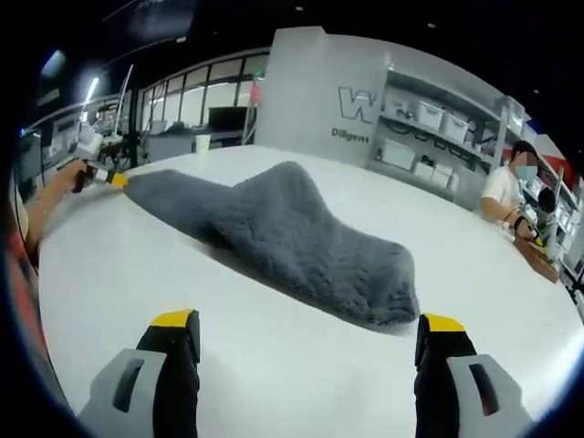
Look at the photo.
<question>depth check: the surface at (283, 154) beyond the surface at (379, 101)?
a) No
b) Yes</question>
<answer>a) No</answer>
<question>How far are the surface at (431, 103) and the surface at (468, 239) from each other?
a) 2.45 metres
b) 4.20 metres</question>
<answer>a) 2.45 metres</answer>
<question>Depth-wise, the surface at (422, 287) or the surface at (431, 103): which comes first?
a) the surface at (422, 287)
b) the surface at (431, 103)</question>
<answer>a) the surface at (422, 287)</answer>
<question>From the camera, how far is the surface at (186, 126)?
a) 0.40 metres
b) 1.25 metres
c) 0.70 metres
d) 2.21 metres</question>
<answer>d) 2.21 metres</answer>
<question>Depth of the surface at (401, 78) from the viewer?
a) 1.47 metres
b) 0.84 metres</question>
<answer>a) 1.47 metres</answer>
